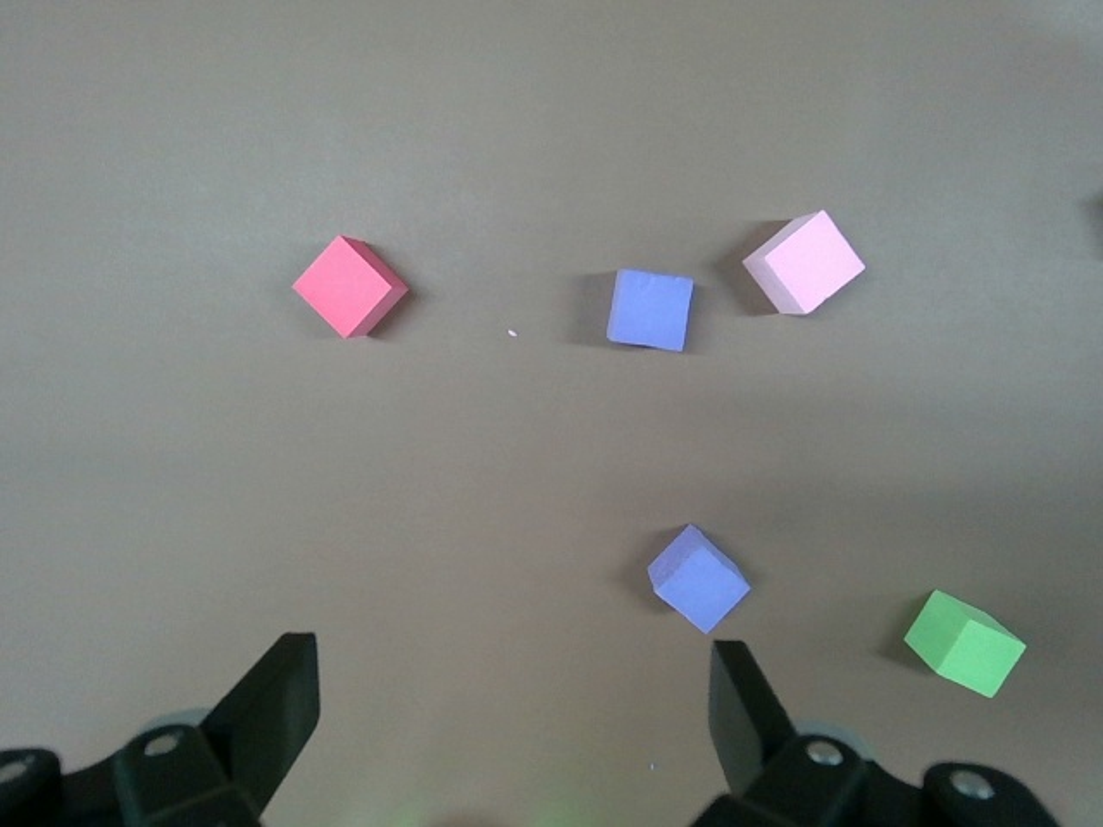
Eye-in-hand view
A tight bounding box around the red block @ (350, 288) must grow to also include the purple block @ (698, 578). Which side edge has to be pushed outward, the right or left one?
right
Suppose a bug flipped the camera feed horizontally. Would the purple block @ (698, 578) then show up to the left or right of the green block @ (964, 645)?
right
